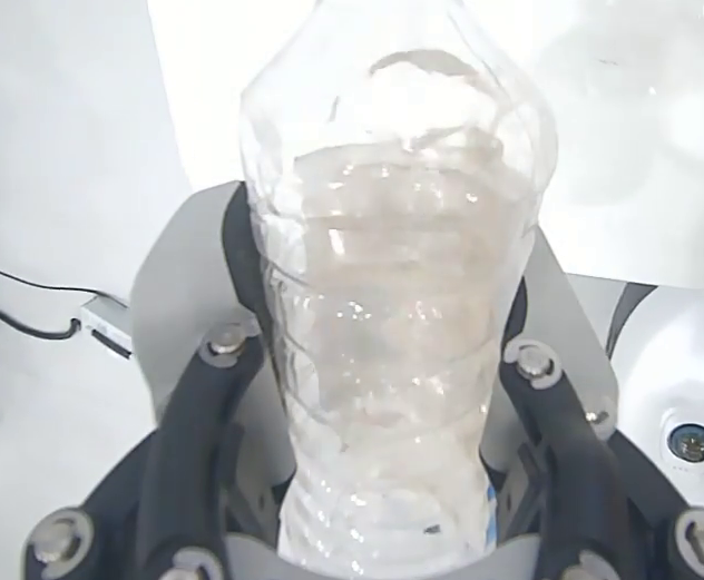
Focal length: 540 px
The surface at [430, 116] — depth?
The distance between the lens and the surface at [430, 116] is 3.3 in.

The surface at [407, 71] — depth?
The distance between the lens and the surface at [407, 71] is 3.3 in.

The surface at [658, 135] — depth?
The distance between the lens and the surface at [658, 135] is 9.0 in.

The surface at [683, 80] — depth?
The distance between the lens and the surface at [683, 80] is 8.4 in.

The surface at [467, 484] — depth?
The distance between the lens and the surface at [467, 484] is 5.1 in.

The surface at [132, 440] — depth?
The distance between the lens and the surface at [132, 440] is 72.9 in.

